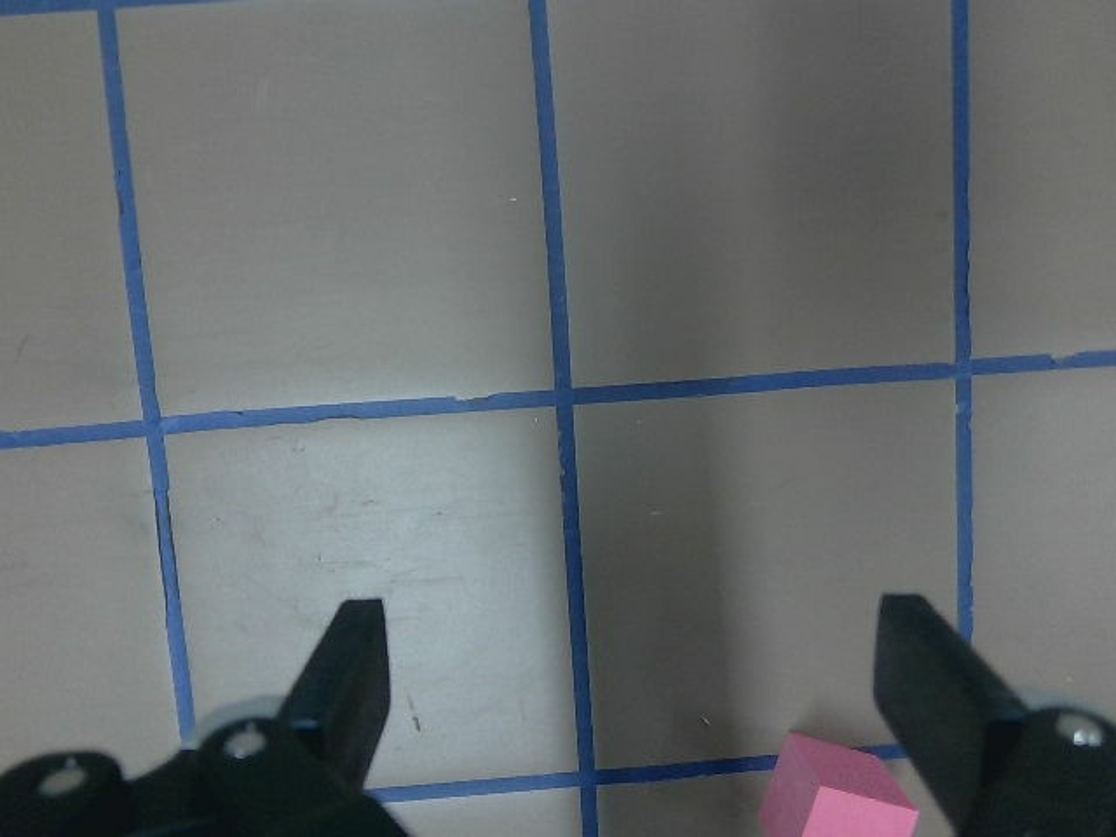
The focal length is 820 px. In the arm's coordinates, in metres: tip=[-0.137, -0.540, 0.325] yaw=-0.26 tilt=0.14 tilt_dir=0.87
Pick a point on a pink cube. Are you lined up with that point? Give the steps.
Pink cube: pixel (830, 792)
Going straight down, the gripper lands at: (573, 436)
Error right in the image ≈ 0.134 m
Error up in the image ≈ -0.192 m
Image right, in the arm's axes = (cos(yaw), sin(yaw)) = (cos(-0.26), sin(-0.26)) = (0.966, -0.257)
Image up, in the arm's axes = (-sin(yaw), cos(yaw)) = (0.257, 0.966)
Move = error right × image right + error up × image up = 0.134 × (0.966, -0.257) + (-0.192) × (0.257, 0.966) = (0.080, -0.220) m
New position = tip + move = (-0.137, -0.540) + (0.080, -0.220) = (-0.057, -0.760) m
Distance to move = √(0.080² + (-0.220)²) = 0.234 m
Lined up (within 0.02 m)? 0.234 ≥ 0.02, so no
